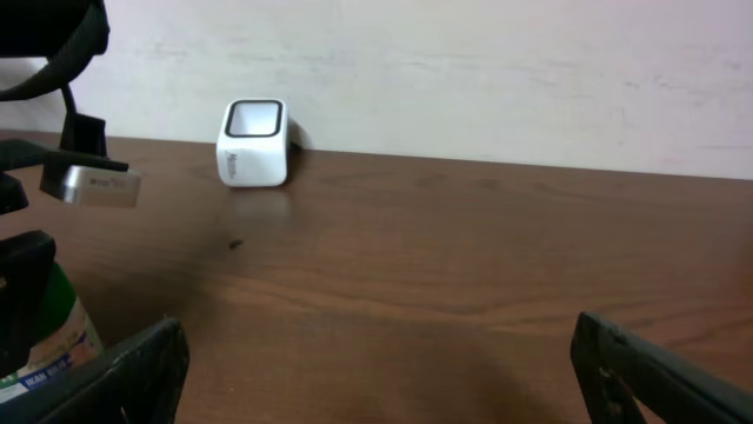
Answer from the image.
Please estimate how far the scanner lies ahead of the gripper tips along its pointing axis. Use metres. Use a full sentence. Along the gripper's pointing direction, the scanner lies ahead of the fingertips by 0.396 m.
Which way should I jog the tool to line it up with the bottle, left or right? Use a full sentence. Relative to the end effector, the bottle falls on the left.
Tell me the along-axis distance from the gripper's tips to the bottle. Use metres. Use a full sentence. Measured along the approach axis, the fingertips are short of the bottle by 0.090 m.
